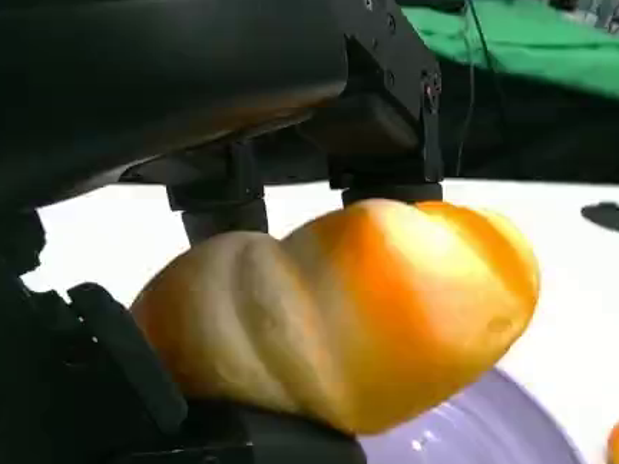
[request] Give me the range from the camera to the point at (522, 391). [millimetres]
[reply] 225
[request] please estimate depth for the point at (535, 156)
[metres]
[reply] 0.748
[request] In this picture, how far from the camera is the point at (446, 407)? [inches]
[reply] 9.3
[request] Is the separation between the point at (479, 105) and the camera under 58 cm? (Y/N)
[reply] N.
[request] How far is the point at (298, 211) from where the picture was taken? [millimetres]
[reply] 450
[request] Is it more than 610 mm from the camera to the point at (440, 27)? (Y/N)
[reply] Y.
